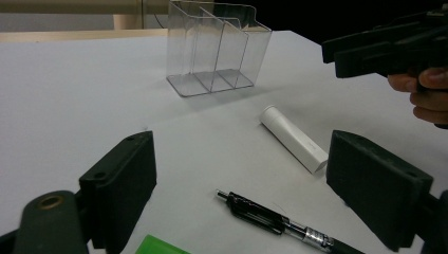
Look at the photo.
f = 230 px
Could you tell me whether the white glue stick would fit into a gap 1 centimetre wide? -> no
Along its longest axis, how long is the white glue stick in centimetres? -> 9.0 centimetres
